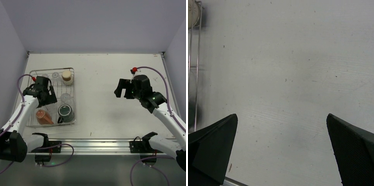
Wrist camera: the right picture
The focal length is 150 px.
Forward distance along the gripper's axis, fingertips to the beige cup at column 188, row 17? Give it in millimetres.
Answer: 297 mm
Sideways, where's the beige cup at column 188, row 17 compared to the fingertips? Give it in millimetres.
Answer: left: 228 mm
